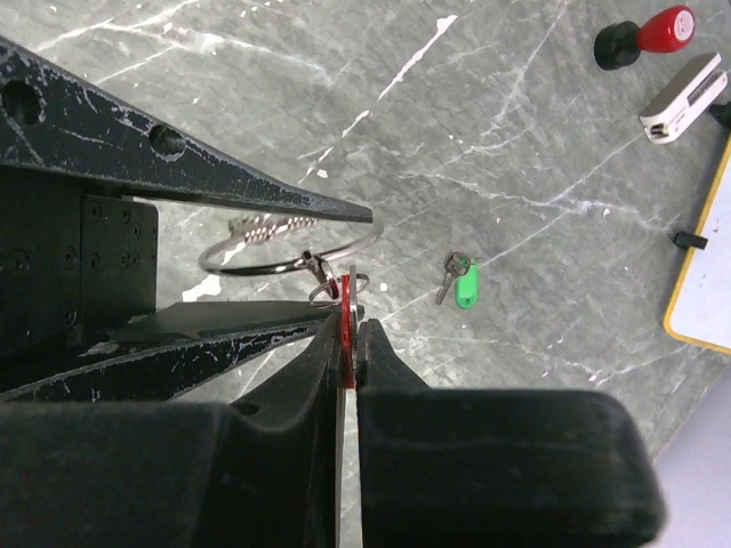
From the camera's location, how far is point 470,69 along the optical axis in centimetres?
39.0

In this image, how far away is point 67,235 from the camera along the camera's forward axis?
11.5 centimetres

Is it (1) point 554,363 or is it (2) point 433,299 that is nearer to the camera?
(2) point 433,299

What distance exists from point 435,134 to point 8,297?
34.5 centimetres

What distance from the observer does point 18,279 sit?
99 millimetres

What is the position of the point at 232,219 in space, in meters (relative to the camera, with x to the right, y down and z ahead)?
(-0.100, -0.036, 0.318)

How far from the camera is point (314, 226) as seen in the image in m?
0.368

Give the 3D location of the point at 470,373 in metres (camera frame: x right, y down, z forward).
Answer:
(0.097, 0.105, 0.456)

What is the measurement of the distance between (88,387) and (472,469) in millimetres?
94

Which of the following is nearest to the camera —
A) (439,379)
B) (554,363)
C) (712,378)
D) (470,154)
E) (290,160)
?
(290,160)

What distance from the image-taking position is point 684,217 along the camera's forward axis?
528mm

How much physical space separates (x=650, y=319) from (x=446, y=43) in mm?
407

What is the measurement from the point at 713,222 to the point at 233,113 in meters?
0.518

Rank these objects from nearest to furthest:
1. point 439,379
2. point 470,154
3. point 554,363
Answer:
point 470,154
point 439,379
point 554,363

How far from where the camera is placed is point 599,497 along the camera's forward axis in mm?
37

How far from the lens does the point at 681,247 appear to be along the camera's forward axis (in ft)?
1.739

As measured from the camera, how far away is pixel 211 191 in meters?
0.122

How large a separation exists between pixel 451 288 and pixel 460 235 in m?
0.050

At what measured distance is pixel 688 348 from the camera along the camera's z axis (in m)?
0.581

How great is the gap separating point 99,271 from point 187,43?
241mm

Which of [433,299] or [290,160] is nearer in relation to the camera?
[290,160]

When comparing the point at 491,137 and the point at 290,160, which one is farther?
the point at 491,137

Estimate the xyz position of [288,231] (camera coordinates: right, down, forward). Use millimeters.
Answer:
(-68, -31, 356)
